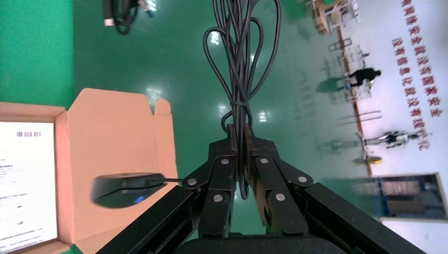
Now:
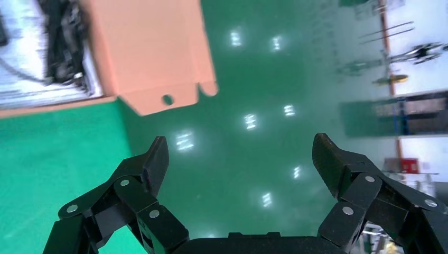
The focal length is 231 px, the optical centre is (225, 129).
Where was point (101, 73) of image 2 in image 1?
[60, 216]
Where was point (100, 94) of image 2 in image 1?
[53, 238]
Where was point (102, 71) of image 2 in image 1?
[61, 215]
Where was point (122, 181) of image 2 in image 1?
on the gripper
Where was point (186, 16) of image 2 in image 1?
[158, 151]
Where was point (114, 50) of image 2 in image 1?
[77, 197]
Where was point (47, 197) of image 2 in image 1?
out of view
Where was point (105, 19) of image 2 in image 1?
[74, 168]
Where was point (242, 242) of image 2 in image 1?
on the gripper
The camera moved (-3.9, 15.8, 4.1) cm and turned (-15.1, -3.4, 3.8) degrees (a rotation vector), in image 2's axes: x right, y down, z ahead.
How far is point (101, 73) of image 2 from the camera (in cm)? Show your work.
In image 1: (60, 216)
Lens distortion: small
With the camera's turn undone = (60, 216) rotated by (15.1, 3.4, -3.8) degrees = (93, 159)
Disparity in y = 159 − 73 = 86 px
Pixels from centre = 159 − 129 = 30 px
Depth = (focal length × move down − pixels from centre × move ahead) / disparity = (231 × 15.8 − 30 × 4.1) / 86 = (3649.8 − 123) / 86 = 3526.8 / 86 = 41.0 cm
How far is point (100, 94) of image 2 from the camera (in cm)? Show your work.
In image 1: (53, 238)
Lens distortion: small
With the camera's turn undone = (53, 238) rotated by (15.1, 3.4, -3.8) degrees = (91, 177)
Disparity in y = 177 − 94 = 83 px
Pixels from centre = 177 − 129 = 48 px
Depth = (focal length × move down − pixels from centre × move ahead) / disparity = (231 × 15.8 − 48 × 4.1) / 83 = (3649.8 − 196.8) / 83 = 3453 / 83 = 41.6 cm
